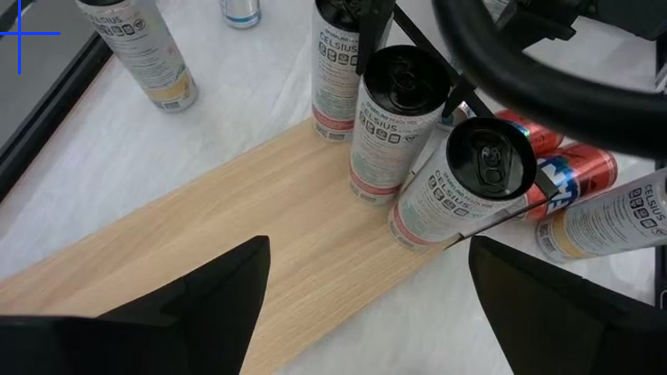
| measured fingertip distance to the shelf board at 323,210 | 22.7 cm |
